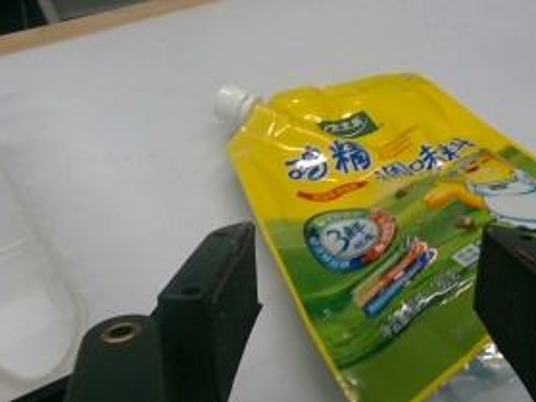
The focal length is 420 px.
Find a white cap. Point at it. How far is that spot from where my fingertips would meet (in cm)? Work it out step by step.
Where the fingertips would meet: at (362, 258), depth ~ 11.4 cm
White cap: at (235, 104), depth ~ 22.7 cm
Forward = object depth - fingertip depth = 22.7 - 11.4 = 11.3 cm
Right of the fingertips ~ -5.9 cm
Down from the fingertips ~ -7.6 cm
Total distance = sqrt(forward**2 + right**2 + down**2) = sqrt(11.3**2 + (-5.9)**2 + (-7.6)**2) = 14.8 cm
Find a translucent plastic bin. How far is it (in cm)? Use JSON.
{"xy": [2, 314], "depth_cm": 16.8}
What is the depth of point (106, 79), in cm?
29.0
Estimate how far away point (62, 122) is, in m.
0.256
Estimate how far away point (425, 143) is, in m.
0.228
